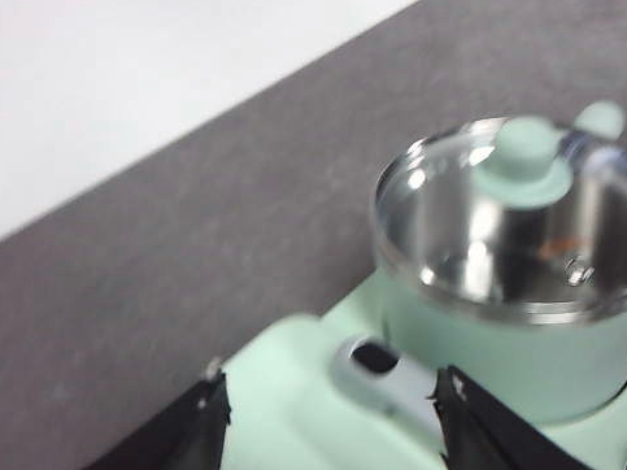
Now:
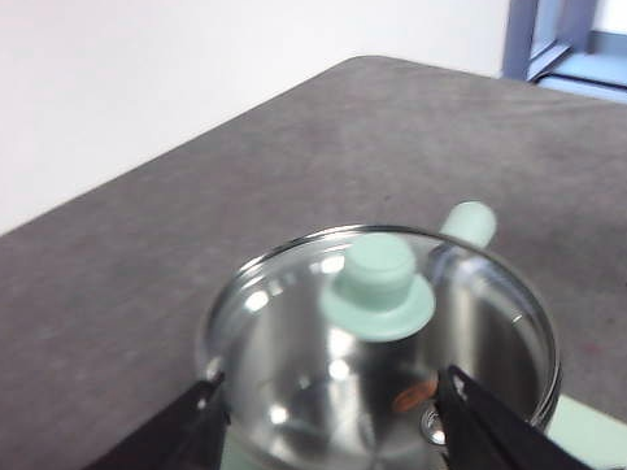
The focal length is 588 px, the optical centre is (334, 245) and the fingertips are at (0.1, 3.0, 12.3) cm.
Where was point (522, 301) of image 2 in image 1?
out of view
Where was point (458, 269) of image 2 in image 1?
[588, 160]
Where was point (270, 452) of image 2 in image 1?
[431, 285]
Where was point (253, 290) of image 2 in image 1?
[415, 168]
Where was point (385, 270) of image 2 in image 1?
[532, 147]
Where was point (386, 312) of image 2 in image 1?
[529, 184]
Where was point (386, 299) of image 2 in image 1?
[530, 173]
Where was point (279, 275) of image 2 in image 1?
[434, 159]
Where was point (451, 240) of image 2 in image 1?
[584, 132]
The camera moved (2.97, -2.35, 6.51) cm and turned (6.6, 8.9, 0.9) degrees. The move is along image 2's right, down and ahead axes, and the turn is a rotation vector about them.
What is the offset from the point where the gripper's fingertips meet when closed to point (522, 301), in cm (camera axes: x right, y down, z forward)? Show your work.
Match in image 1: out of view, so can't triangulate
Estimated depth ≈ 28.4 cm
Right of the camera = (x - centre x) × depth / focal length = (522 - 334) × 28.4 / 588 = 9.1 cm
Down from the camera = (y - centre y) × depth / focal length = (301 - 245) × 28.4 / 588 = 2.7 cm
From the fingertips = (right, down, depth) - fingertips = (9.1, 2.7, 28.4) - (0.1, 3.0, 12.3) = (9.0, -0.3, 16.1) cm
Between the fingers? no
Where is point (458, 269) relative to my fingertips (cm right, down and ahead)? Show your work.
Match in image 1: (588, 160)
Lens distortion: small
With the camera's turn undone = (588, 160) rotated by (-6.6, -8.9, -0.9) degrees = (483, 228)
Shift in y = 228 - 269 = -41 px
Pixels from centre = 228 - 245 = -17 px
Depth = (focal length × move down - pixels from centre × move ahead) / shift = (588 × (-2.35) - (-17) × 6.51) / (-41) = (-1381.8 - (-110.67)) / (-41) = -1271.13 / (-41) = 31.0 cm
Right of the camera = (x - centre x) × depth / focal length = (458 - 334) × 31.0 / 588 = 6.5 cm
Down from the camera = (y - centre y) × depth / focal length = (269 - 245) × 31.0 / 588 = 1.3 cm
From the fingertips = (right, down, depth) - fingertips = (6.5, 1.3, 31.0) - (0.1, 3.0, 12.3) = (6.4, -1.7, 18.7) cm
Between the fingers? no
